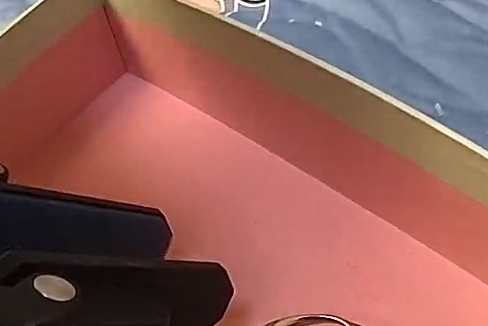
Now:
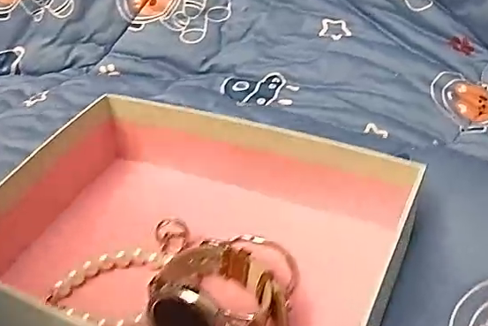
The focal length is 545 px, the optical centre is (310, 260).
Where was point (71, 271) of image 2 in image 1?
out of view
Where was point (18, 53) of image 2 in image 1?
out of view
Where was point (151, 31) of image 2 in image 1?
out of view
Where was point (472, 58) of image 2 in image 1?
out of view
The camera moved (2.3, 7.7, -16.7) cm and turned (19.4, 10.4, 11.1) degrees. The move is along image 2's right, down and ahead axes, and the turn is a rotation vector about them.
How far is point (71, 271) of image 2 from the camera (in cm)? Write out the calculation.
In image 1: out of view, so can't triangulate
Depth by eye ≈ 26.6 cm
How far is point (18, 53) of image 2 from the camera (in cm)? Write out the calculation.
In image 1: out of view, so can't triangulate
Depth by eye ≈ 43.3 cm
